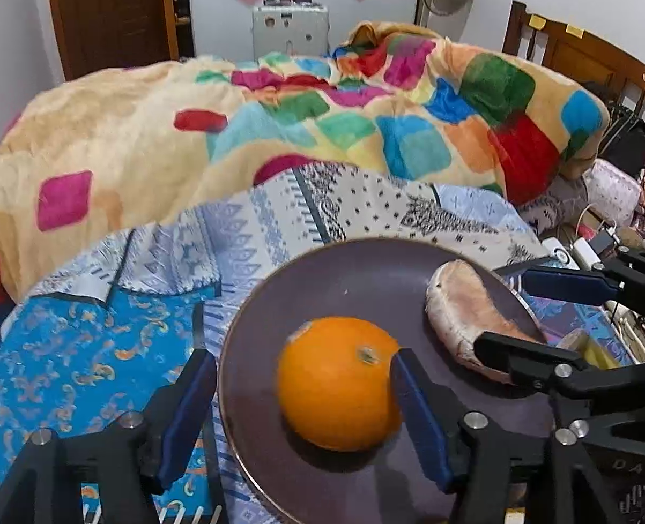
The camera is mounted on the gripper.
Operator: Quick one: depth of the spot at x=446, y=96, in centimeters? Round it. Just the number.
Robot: 58
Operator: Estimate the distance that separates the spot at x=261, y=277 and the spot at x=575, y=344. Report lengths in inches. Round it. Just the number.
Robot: 11
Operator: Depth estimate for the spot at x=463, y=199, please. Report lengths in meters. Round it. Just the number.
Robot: 0.44
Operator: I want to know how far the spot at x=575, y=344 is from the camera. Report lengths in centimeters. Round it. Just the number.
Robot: 17
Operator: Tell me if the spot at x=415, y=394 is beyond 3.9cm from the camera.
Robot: Yep.
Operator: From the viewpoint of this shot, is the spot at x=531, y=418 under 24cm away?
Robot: Yep.
